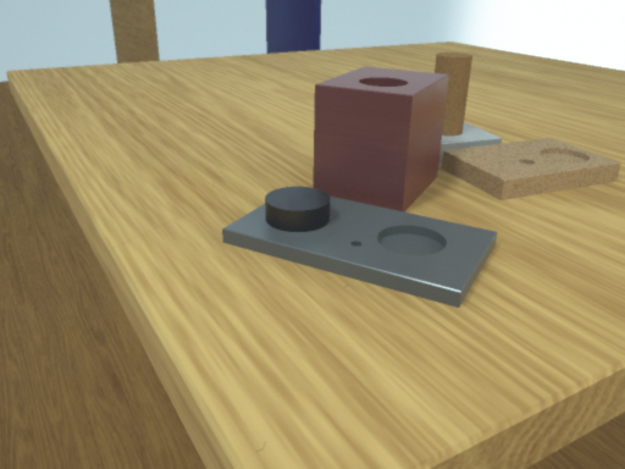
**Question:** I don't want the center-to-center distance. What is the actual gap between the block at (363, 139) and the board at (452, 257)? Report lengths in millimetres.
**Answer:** 12 mm

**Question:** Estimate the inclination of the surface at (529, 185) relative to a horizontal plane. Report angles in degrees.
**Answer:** 90°

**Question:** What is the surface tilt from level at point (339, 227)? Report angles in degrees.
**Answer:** 0°

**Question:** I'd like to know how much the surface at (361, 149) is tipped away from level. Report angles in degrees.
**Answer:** 90°

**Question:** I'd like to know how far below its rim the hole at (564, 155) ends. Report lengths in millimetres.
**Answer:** 4 mm

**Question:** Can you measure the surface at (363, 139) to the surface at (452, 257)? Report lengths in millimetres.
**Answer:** 94 mm

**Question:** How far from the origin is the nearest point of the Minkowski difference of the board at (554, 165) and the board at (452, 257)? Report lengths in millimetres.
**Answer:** 66 mm

